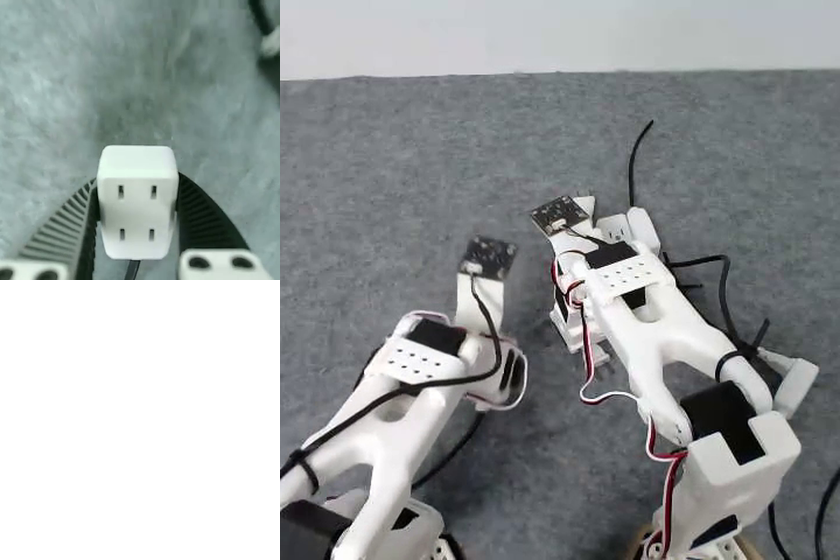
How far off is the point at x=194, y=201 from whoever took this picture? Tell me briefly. I'd estimate 0.113 m.
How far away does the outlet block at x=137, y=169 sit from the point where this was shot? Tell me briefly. Looks like 0.115 m.
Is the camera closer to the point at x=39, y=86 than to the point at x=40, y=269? nope
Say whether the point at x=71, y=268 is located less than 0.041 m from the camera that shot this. nope
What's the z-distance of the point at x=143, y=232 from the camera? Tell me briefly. Depth: 0.126 m.
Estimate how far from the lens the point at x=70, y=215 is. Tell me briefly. It's about 0.103 m away.
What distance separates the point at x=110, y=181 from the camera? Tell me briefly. About 0.115 m.
